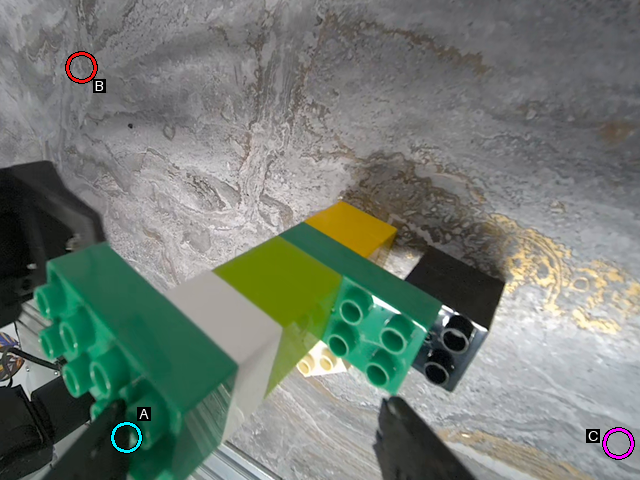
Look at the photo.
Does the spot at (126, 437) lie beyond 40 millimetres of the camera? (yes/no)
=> Yes.
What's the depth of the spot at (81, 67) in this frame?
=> 282 millimetres.
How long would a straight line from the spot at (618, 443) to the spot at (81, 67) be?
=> 402 millimetres.
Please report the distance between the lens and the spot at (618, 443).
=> 168 millimetres.
